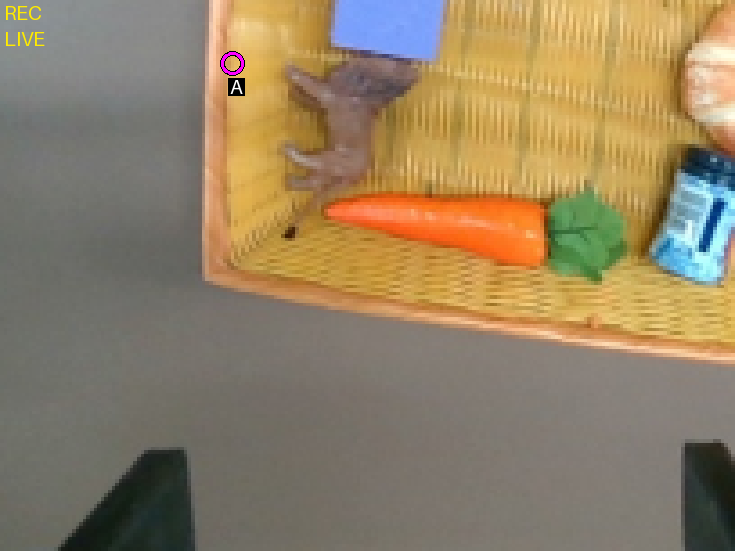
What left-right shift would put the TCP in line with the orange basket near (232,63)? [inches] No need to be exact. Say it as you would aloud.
Five inches to the left.

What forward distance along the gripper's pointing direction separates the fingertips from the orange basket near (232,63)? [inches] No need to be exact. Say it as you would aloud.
Thirteen inches.

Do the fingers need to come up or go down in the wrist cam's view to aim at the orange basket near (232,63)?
Up.

